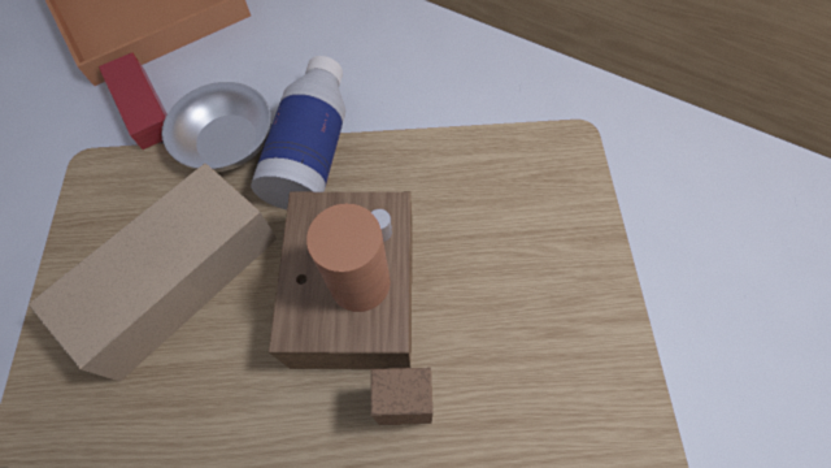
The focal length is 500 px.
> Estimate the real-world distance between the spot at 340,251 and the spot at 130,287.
16.6 cm.
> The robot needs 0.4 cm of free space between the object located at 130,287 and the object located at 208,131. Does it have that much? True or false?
True.
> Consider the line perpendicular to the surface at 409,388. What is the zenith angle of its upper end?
0 deg.
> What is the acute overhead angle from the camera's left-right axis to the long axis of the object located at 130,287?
48 deg.
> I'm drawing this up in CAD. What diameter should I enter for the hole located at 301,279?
0.7 cm.
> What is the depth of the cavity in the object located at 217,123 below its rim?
2.1 cm.
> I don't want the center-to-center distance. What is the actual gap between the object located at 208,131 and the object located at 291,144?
0.5 cm.
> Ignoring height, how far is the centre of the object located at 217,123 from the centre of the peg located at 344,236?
19.4 cm.
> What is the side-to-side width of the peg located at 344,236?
3.8 cm.
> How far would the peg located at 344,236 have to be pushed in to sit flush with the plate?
6.8 cm.
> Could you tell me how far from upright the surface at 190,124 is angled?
50 deg.
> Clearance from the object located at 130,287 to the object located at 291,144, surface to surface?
1.1 cm.
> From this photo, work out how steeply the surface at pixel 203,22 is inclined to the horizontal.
90 deg.
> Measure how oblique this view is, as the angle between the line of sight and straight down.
26 deg.
